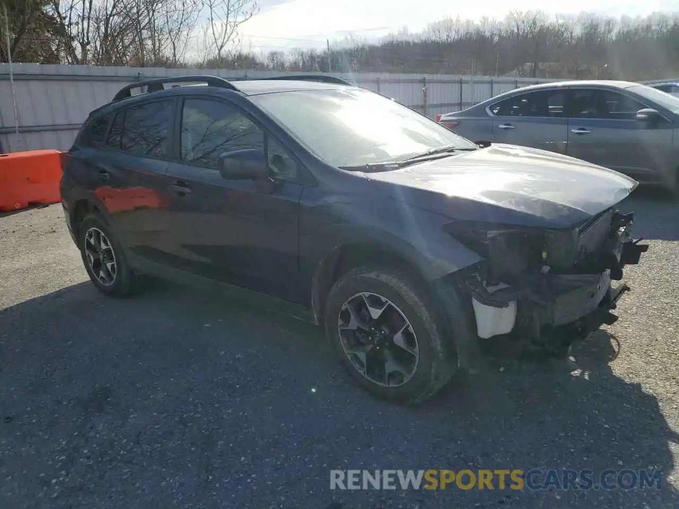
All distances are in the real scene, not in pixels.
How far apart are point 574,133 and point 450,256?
5.80 m

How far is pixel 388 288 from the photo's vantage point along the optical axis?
2.84 m

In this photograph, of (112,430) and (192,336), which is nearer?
(112,430)

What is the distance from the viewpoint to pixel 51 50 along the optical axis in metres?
17.2

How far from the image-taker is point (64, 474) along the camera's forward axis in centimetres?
262

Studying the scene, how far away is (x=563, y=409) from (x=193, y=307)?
9.84ft

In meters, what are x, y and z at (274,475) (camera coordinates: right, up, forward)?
(-0.30, -1.03, 2.53)

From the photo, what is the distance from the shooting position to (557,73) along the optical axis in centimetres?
5138

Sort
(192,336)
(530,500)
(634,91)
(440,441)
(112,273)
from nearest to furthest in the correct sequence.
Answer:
(530,500) < (440,441) < (192,336) < (112,273) < (634,91)

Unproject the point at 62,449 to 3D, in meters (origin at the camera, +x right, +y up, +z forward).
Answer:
(-1.44, -1.01, 2.81)

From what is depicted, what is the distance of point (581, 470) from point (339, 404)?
4.16ft

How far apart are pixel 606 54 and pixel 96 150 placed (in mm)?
63122

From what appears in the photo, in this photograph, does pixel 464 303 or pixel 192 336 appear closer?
pixel 464 303

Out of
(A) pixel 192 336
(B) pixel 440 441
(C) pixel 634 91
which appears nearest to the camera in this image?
(B) pixel 440 441

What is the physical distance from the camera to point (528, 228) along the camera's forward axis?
8.59 feet

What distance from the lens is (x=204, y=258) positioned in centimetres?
384

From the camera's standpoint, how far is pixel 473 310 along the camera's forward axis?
2682 millimetres

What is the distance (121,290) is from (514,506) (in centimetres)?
368

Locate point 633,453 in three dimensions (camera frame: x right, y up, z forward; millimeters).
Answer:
(1369, -927, 2520)

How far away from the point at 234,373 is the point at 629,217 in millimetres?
2625

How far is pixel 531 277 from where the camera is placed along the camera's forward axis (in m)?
2.66

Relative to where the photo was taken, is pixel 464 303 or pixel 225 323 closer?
pixel 464 303

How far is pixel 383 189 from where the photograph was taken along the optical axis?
2904mm
